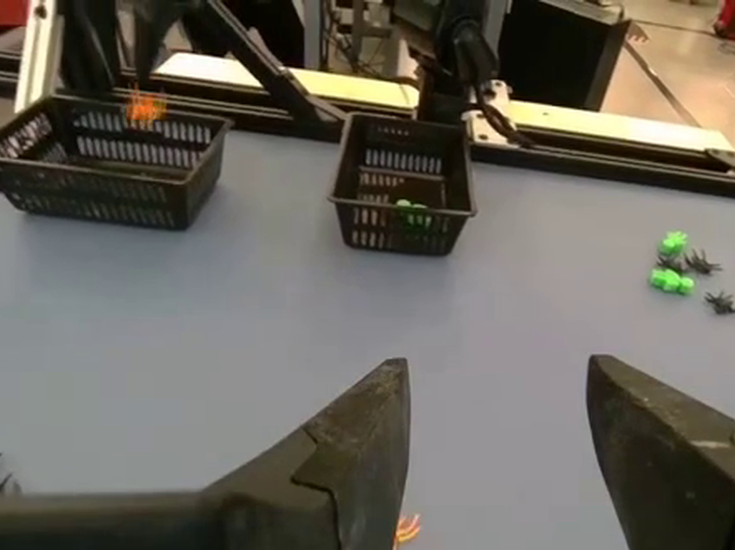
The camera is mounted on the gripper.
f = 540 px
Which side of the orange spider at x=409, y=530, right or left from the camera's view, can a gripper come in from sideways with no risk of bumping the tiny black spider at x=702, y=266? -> left
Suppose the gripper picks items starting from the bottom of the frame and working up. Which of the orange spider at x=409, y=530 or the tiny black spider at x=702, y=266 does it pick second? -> the tiny black spider
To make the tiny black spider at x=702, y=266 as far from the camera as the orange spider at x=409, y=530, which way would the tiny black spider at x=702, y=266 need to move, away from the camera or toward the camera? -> toward the camera
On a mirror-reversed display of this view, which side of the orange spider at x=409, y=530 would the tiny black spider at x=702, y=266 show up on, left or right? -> left
